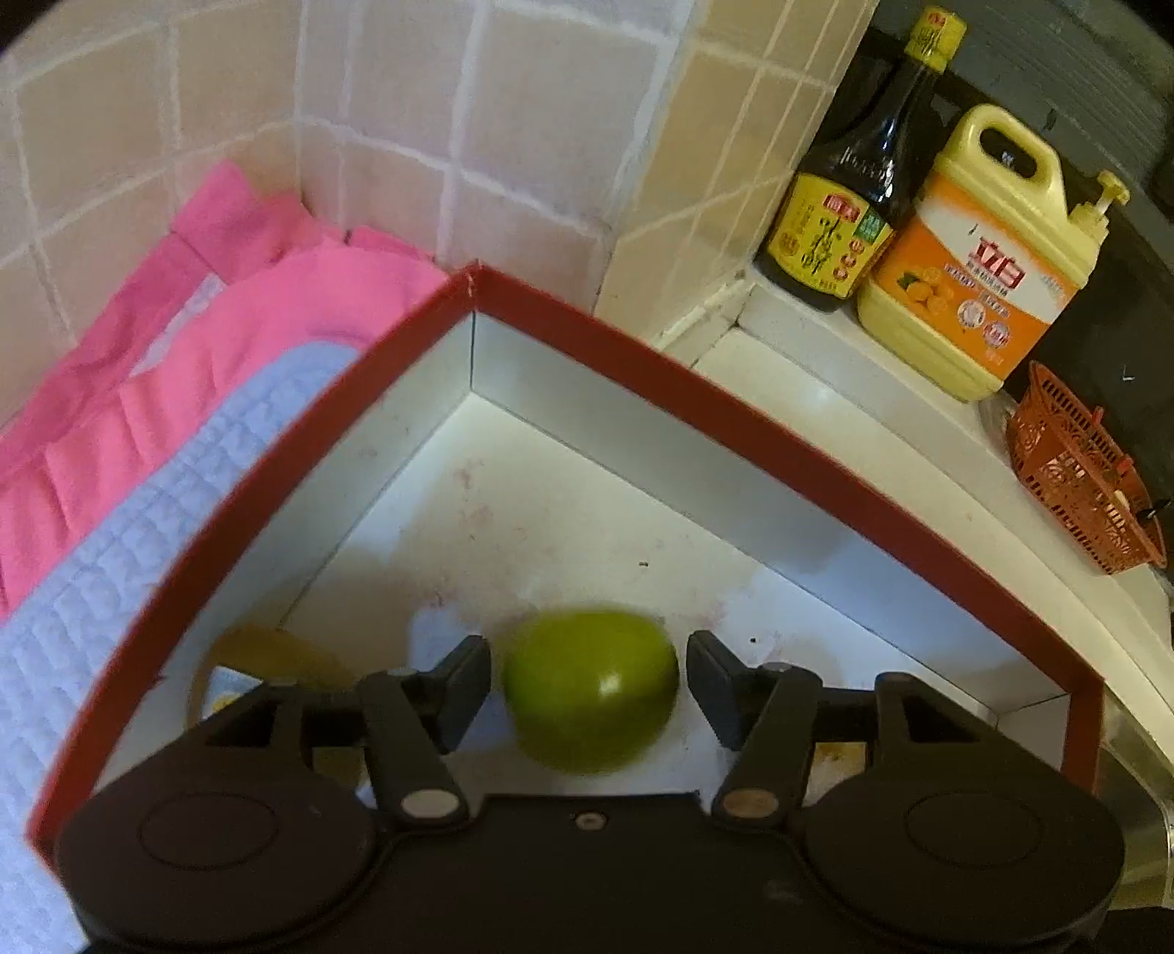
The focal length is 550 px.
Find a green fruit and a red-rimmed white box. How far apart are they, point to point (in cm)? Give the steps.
Green fruit: at (591, 687), depth ≈ 12.3 cm
Red-rimmed white box: at (734, 412), depth ≈ 15.9 cm
Gap across the image ≈ 8.3 cm
Depth gap = 15.9 − 12.3 = 3.6 cm
Straight-line distance = √(gap across the image² + depth gap²) = √(8.3² + 3.6²) = 9.0 cm
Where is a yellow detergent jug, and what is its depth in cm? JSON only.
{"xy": [984, 257], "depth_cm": 28.3}
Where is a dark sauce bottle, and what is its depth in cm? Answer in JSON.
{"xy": [859, 169], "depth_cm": 29.1}
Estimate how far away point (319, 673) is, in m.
0.12
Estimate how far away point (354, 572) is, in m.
0.17
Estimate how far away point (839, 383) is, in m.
0.39
